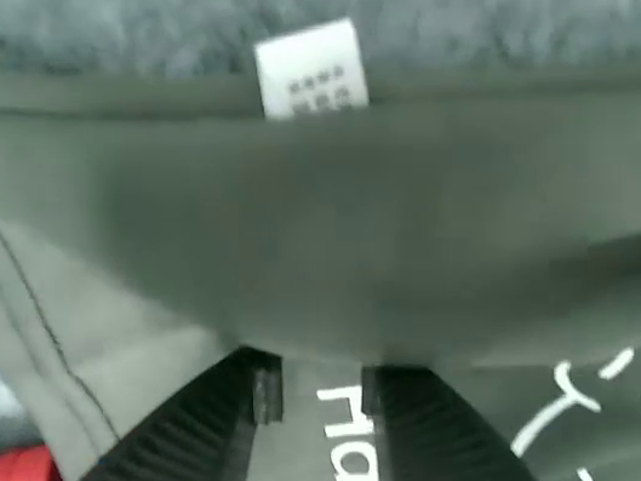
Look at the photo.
the point at [162, 81] distance from viewpoint (inches) = 4.1
sensor-to-point at [350, 56] distance (inches) = 4.1
lens-to-point at [68, 96] distance (inches) = 4.0
viewer distance to the point at [494, 75] (inches) = 4.2
camera range to the point at [639, 228] (inches) = 4.7
